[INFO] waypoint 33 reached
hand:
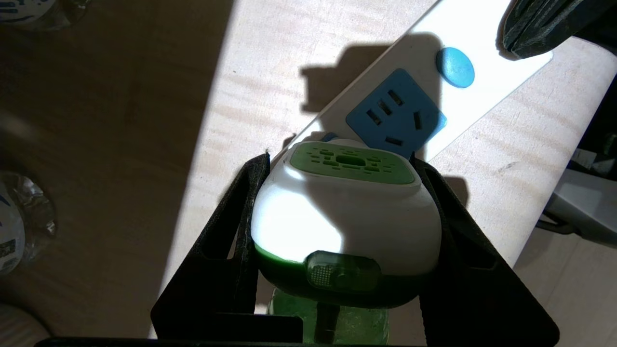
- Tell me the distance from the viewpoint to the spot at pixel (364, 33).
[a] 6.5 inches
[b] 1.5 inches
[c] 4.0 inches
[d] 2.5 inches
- a
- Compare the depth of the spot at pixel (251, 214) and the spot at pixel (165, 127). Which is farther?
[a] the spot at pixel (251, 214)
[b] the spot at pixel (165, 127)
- b
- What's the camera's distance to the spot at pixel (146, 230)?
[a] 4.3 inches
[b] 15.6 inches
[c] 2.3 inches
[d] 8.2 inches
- d
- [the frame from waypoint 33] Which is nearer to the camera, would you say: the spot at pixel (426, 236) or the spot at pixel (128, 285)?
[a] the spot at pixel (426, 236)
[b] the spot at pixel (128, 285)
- a
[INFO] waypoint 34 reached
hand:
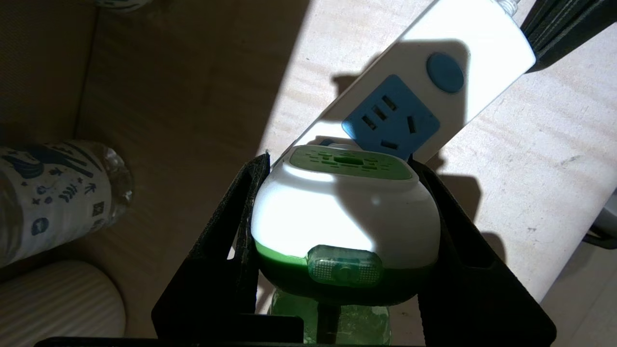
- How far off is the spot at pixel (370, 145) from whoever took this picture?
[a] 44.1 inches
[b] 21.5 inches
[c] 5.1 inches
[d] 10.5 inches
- c
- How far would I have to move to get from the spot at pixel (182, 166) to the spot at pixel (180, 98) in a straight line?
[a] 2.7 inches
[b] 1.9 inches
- b
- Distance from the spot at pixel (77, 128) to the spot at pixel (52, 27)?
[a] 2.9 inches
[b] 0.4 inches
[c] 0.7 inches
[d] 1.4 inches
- a
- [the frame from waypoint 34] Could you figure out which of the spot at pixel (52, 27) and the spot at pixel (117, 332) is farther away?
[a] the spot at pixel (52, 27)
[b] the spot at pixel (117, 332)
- b
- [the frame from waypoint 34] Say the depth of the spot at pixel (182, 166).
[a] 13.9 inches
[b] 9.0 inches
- b
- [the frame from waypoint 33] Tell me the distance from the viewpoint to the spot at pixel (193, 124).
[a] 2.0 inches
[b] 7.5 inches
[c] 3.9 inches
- b
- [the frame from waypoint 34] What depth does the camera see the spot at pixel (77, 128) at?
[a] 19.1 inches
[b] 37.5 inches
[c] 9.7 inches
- c
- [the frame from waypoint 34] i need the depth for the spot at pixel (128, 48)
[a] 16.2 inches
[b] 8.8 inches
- b
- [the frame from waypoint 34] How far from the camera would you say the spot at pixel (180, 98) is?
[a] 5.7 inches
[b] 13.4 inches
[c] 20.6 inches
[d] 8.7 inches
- d
